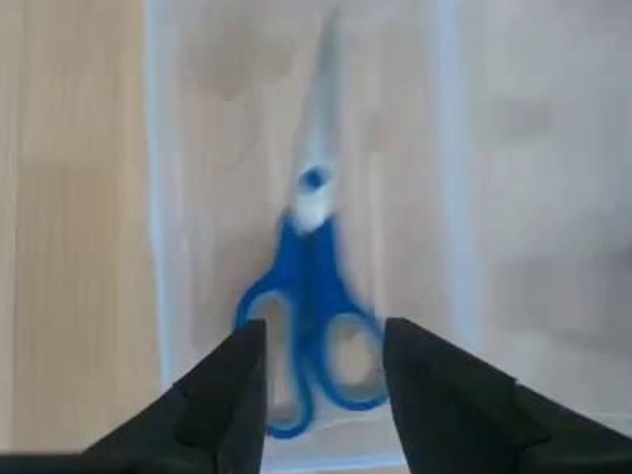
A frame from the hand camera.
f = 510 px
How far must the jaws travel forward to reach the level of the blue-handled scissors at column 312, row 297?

about 12.3 centimeters

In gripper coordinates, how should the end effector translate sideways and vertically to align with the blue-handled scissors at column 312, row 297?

right: 0.7 centimeters and down: 4.8 centimeters

